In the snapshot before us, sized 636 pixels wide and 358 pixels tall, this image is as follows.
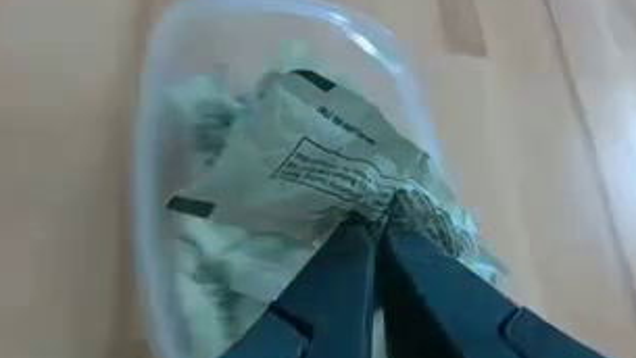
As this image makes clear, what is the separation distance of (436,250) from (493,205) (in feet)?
0.662

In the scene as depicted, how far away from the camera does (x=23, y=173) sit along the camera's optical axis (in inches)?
8.96

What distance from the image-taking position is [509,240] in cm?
28.1

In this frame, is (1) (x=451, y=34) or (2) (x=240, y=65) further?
(1) (x=451, y=34)

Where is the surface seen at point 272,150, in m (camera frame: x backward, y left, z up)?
(-0.110, 0.007, 0.005)

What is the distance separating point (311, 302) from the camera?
0.078 meters

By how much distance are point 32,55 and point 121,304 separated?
101 mm

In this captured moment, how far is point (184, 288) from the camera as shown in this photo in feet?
0.623

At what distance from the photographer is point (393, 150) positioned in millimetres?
113

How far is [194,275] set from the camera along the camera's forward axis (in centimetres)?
19.3

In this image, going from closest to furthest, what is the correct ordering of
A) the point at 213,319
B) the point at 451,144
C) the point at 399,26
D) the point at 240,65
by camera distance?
1. the point at 213,319
2. the point at 240,65
3. the point at 451,144
4. the point at 399,26

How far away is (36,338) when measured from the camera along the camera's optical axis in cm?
20.5

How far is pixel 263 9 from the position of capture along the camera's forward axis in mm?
238

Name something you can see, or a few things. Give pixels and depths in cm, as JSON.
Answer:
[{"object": "packet", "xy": [374, 198], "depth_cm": 10.9}]

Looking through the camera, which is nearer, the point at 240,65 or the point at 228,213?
the point at 228,213

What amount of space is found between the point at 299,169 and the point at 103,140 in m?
0.153

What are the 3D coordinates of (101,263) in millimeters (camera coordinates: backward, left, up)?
(-222, 70, -27)

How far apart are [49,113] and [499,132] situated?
0.625 feet
